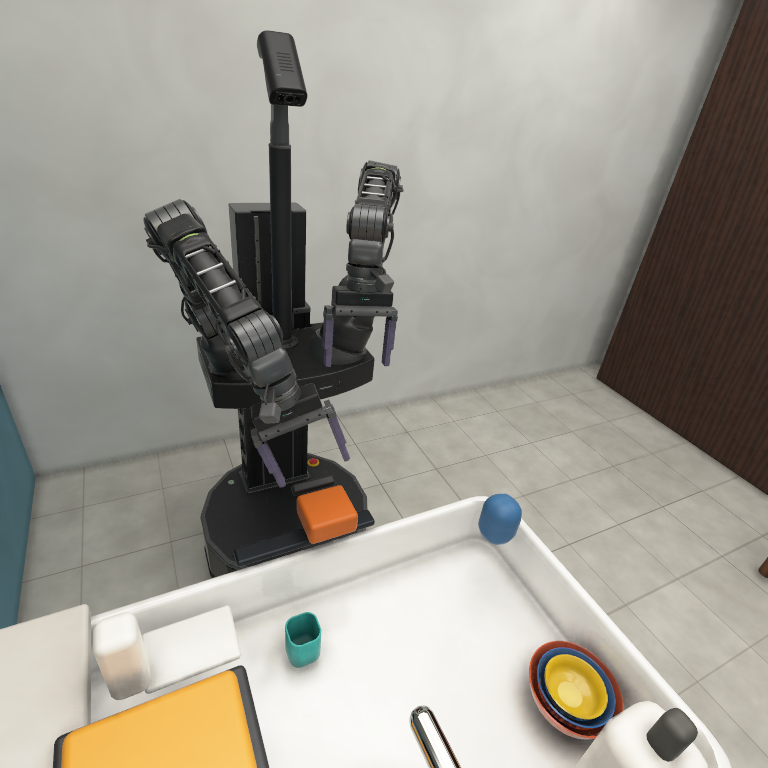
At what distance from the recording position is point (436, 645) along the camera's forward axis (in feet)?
2.904

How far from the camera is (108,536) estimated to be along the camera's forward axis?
73.97 inches

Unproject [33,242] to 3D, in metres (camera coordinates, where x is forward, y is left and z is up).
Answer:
(1.650, 1.181, 0.477)

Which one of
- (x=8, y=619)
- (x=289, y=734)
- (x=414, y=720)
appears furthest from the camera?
(x=8, y=619)

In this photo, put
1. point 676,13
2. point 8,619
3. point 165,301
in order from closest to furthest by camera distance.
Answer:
point 8,619 < point 165,301 < point 676,13

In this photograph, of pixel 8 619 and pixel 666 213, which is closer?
pixel 8 619

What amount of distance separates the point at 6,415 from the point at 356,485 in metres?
1.345

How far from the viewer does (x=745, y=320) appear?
2.417m

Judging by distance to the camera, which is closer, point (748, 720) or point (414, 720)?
point (414, 720)

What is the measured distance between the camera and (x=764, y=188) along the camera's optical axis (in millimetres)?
2257

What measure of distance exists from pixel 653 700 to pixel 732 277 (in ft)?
7.762

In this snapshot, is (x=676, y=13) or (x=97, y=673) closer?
(x=97, y=673)

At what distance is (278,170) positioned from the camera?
1164mm

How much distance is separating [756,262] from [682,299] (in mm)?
393

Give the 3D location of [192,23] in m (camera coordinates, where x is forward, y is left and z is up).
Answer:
(1.532, 0.599, 1.128)

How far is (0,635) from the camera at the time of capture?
69.3cm

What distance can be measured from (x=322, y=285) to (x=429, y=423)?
3.196ft

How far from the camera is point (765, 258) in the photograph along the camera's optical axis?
2298 mm

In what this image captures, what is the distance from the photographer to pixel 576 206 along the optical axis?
262.5cm

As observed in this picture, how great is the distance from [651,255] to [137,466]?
9.591ft

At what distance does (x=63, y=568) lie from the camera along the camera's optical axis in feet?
5.736

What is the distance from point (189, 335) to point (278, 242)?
98.5 centimetres

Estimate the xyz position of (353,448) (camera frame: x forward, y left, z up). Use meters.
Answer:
(2.453, 0.153, -0.323)
